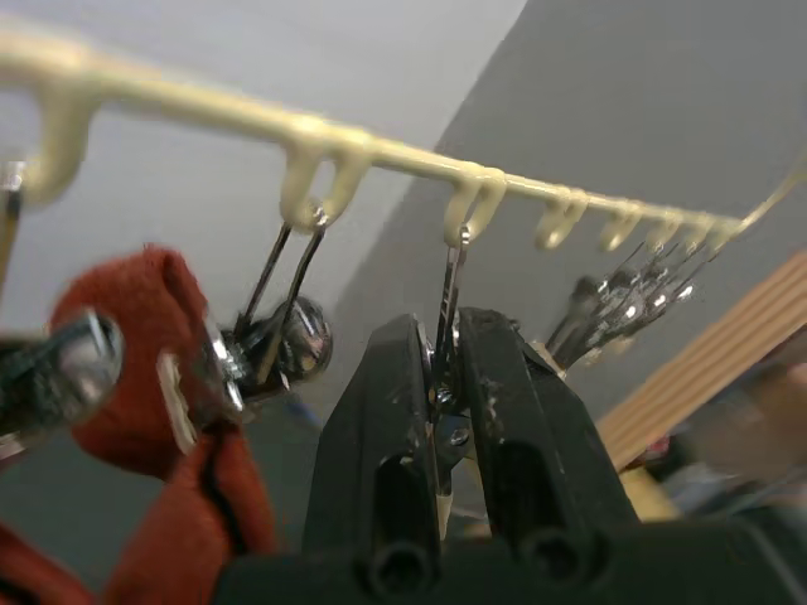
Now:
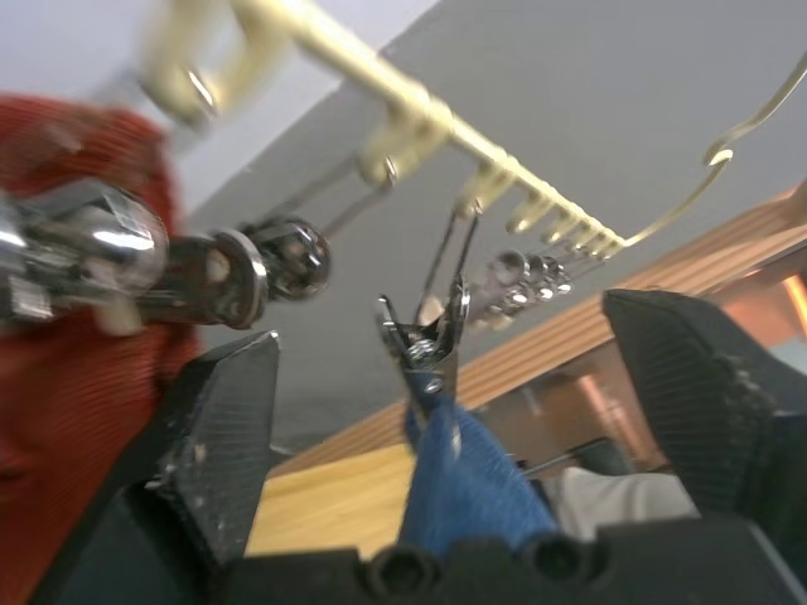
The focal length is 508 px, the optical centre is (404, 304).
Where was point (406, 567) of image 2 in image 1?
on the gripper
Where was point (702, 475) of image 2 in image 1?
on the gripper
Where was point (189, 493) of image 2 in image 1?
on the gripper
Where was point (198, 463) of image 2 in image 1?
on the gripper
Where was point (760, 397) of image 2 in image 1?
on the gripper
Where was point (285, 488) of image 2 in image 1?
hidden
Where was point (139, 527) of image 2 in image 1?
on the gripper
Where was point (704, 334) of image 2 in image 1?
on the gripper
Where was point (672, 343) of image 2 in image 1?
on the gripper
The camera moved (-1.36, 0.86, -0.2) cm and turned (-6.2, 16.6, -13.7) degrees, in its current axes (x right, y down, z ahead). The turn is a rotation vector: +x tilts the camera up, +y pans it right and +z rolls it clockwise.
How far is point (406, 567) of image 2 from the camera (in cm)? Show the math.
In image 1: it moves with the camera, so can't triangulate
Depth ≈ 5.6 cm
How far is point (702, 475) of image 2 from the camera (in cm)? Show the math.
In image 1: it moves with the camera, so can't triangulate
Depth ≈ 8.4 cm
